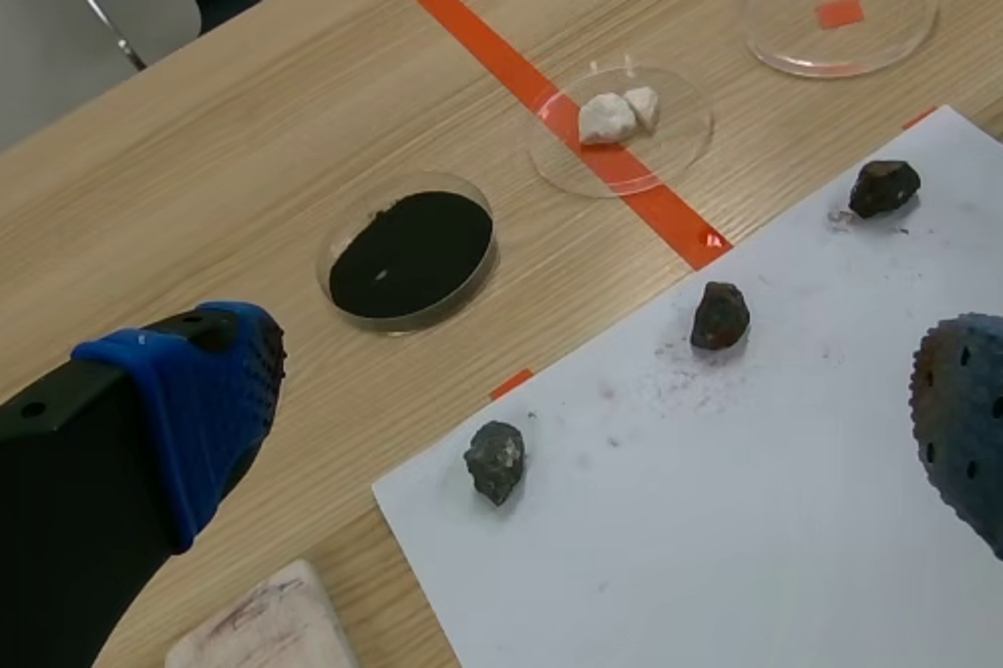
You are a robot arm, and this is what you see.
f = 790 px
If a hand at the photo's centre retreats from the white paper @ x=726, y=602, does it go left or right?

Left.

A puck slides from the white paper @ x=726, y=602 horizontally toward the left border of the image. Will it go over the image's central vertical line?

Yes.

